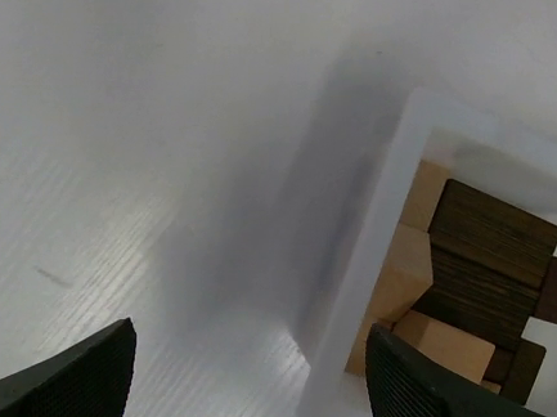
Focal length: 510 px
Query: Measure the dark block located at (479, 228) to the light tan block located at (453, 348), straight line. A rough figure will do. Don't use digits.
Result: six centimetres
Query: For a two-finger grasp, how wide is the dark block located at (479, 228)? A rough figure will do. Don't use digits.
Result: three centimetres
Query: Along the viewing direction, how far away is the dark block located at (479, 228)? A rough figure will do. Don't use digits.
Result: twenty-two centimetres
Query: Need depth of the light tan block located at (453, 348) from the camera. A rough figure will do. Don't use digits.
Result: nineteen centimetres
